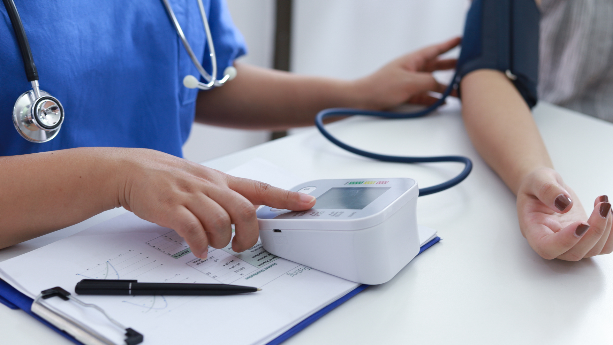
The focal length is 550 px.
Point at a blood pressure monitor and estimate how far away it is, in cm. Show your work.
Position in the image: (348, 228)
Endpoints: (260, 233), (415, 225)
Apparent size = √((415 - 260)² + (233 - 225)²) = 155 px
True size ≈ 12.0 cm
Distance from the camera = focal length × true size / apparent size = 550 × 12.0 / 155 = 42.6 cm
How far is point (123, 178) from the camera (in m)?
0.45
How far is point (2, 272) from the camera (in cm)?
40.7
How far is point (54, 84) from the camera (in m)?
0.54
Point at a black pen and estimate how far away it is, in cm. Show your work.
Position in the image: (155, 288)
Endpoints: (75, 287), (260, 288)
Apparent size = √((260 - 75)² + (288 - 287)²) = 185 px
True size ≈ 13.2 cm
Distance from the camera = focal length × true size / apparent size = 550 × 13.2 / 185 = 39.2 cm
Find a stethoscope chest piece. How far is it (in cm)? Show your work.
Position in the image: (37, 116)
Endpoints: (24, 92), (51, 139)
Apparent size = √((51 - 24)² + (139 - 92)²) = 54 px
True size ≈ 4.7 cm
Distance from the camera = focal length × true size / apparent size = 550 × 4.7 / 54 = 47.9 cm
